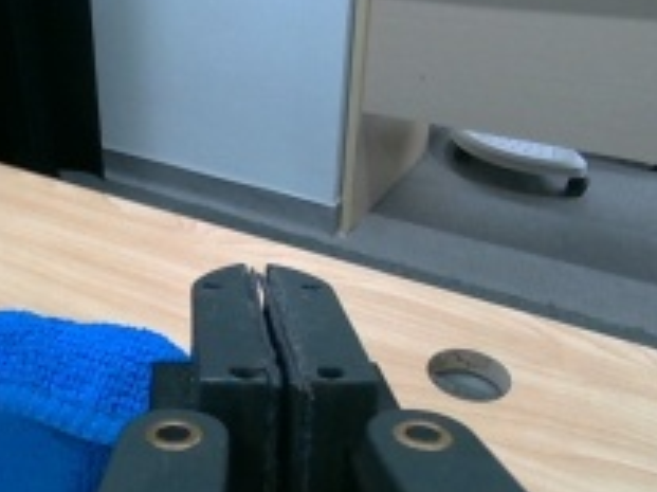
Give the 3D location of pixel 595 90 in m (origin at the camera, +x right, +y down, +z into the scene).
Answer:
(0.483, -0.287, 1.413)

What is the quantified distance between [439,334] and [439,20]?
1.121 meters

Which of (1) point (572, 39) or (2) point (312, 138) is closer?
(1) point (572, 39)

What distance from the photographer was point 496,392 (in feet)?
1.435

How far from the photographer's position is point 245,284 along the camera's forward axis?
4.29 inches

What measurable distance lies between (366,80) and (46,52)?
74.8cm

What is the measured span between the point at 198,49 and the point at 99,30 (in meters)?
0.312

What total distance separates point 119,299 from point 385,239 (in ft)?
4.231

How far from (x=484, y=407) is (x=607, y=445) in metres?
0.065

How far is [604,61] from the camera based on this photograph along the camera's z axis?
1.381m

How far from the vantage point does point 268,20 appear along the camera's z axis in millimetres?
1585

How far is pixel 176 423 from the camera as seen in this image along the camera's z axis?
0.228 feet

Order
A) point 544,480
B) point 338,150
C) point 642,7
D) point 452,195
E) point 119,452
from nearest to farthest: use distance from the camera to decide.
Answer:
point 119,452, point 544,480, point 642,7, point 338,150, point 452,195

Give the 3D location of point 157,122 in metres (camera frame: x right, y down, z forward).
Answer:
(-0.467, -0.338, 1.845)

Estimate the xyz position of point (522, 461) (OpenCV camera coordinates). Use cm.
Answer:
(10.1, 11.6, 38.9)

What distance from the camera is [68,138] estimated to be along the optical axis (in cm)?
165.5

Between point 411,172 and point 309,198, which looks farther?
point 411,172

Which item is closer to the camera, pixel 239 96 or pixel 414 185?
pixel 239 96

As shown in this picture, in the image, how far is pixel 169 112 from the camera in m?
1.813

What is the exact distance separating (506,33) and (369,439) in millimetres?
1460

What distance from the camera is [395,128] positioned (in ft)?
6.133

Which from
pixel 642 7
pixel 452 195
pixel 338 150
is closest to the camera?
pixel 642 7

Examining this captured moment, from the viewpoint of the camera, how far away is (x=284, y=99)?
1.663 m
